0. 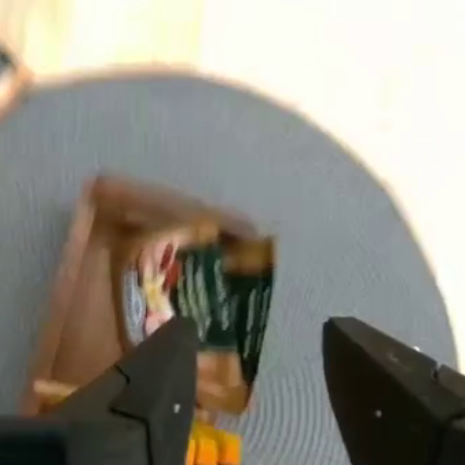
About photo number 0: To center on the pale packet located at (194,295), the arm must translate left.
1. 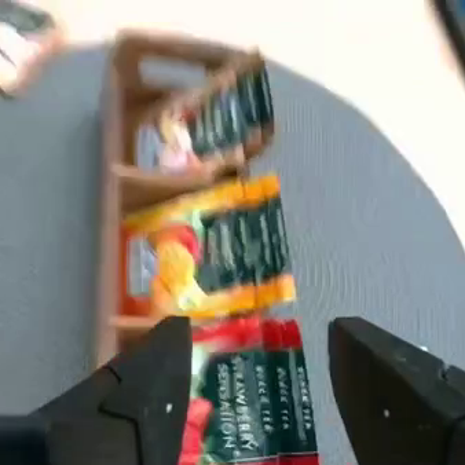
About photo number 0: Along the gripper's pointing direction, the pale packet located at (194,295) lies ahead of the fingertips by 0.065 meters.
